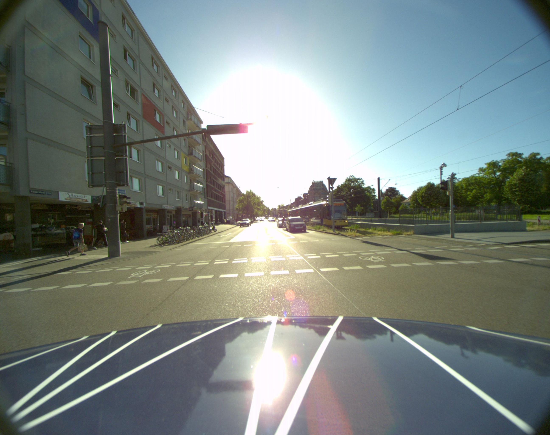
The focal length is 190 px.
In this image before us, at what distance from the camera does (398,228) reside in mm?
14644

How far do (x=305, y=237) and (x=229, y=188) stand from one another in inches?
2472

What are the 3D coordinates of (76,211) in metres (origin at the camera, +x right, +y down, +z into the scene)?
(-15.18, -0.62, 14.65)

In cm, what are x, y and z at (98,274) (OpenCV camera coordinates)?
(-646, 200, 702)

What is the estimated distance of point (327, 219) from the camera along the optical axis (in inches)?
811

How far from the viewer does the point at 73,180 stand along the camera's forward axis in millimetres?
11807

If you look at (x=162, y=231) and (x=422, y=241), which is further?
(x=162, y=231)

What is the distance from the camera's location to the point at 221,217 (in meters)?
54.2

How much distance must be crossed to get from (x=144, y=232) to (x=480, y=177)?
91.0m

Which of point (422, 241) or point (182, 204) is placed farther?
point (182, 204)

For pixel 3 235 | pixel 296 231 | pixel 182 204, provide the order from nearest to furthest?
pixel 3 235
pixel 296 231
pixel 182 204

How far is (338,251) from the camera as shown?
8.84 metres

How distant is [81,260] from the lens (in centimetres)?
948

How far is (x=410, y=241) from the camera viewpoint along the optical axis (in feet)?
34.8

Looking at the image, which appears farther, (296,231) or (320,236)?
(296,231)

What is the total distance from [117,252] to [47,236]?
12313mm

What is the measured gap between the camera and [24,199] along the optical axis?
31.2 feet

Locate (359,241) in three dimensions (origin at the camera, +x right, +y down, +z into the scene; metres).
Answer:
(5.02, 1.30, 11.56)

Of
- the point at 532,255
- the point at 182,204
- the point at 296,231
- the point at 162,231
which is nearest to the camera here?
the point at 532,255

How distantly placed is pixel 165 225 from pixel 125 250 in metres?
11.5

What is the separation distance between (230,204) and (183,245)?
198 ft

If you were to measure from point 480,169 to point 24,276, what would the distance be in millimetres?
97299

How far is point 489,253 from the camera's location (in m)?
7.24
